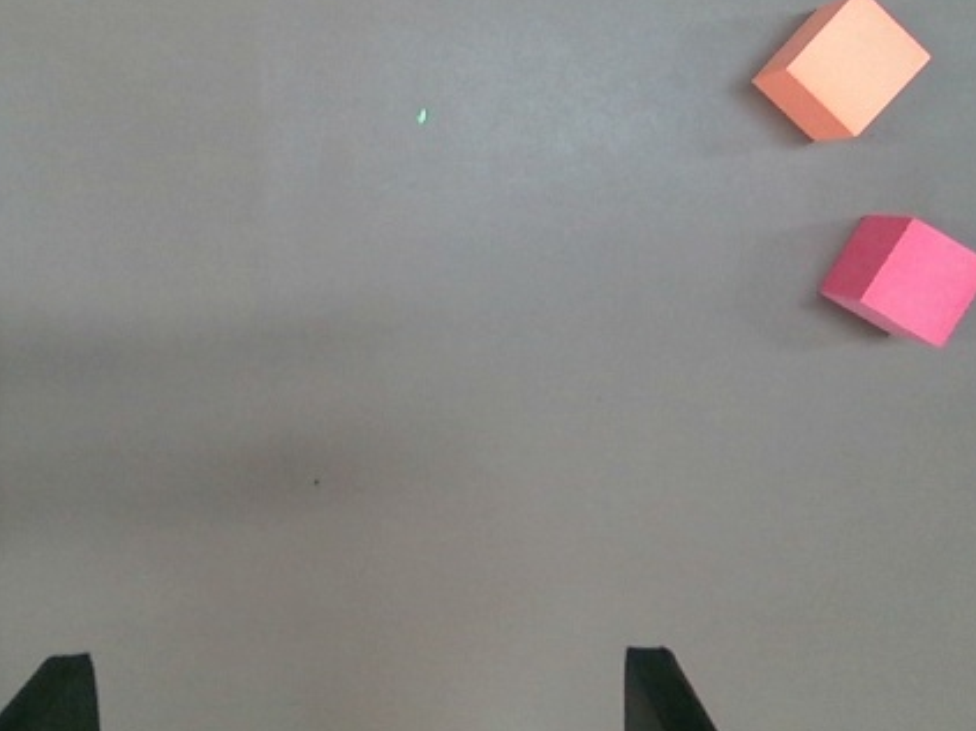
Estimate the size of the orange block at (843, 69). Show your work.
Physical span ≈ 7.0 cm
Opposite edges: (799, 27), (883, 107)
Span in pixels = √((883 − 799)² + (107 − 27)²) = 116 px
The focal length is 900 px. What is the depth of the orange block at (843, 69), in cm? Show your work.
Depth = focal length × physical span / span in pixels = 900 × 7.0 / 116 = 54.3 cm
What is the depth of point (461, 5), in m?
0.57
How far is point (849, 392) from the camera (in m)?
0.62
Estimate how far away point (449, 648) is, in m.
0.64
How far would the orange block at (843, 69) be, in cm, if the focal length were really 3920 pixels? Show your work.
Depth = focal length × physical span / span in pixels = 3920 × 7.0 / 116 = 236.6 cm
